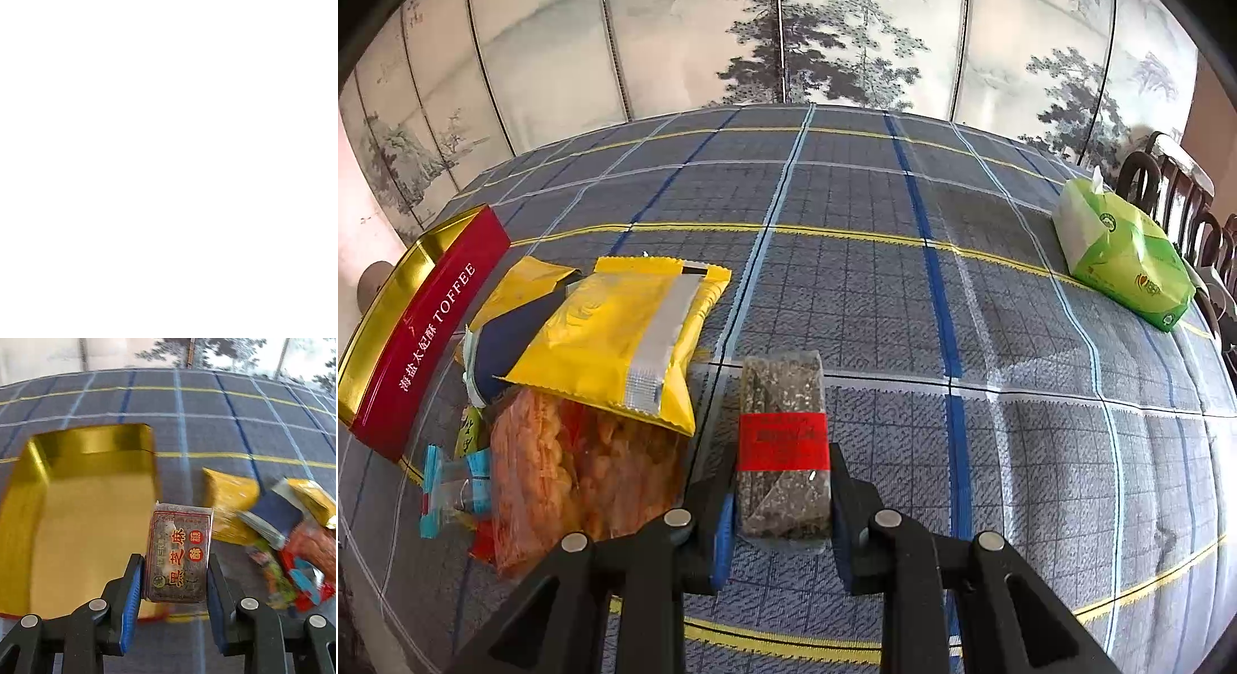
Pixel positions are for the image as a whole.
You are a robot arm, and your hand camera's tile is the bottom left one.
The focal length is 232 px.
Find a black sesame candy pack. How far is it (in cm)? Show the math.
Position in the image: (179, 552)
Edge pixels: (172, 602), (183, 505)
Size in pixels = √((183 − 172)² + (602 − 505)²) = 98 px
Real size ≈ 4.8 cm
Depth = focal length × real size / size in pixels = 232 × 4.8 / 98 = 11.4 cm
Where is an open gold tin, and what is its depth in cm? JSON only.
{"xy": [77, 524], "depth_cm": 25.1}
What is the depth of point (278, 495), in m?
0.27
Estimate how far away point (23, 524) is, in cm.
24.1
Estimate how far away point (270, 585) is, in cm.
21.2
